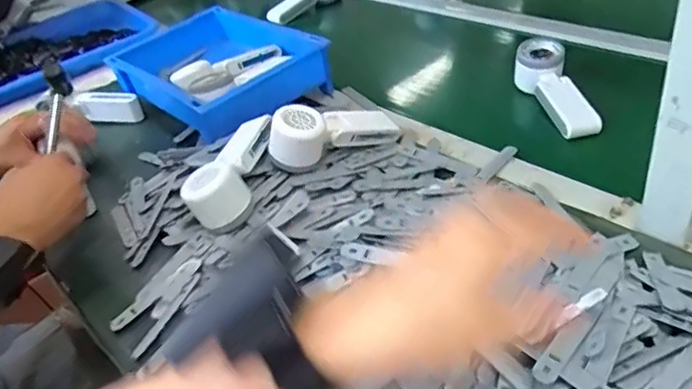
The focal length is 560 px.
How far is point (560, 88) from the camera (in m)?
0.672
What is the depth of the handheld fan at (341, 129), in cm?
64.6
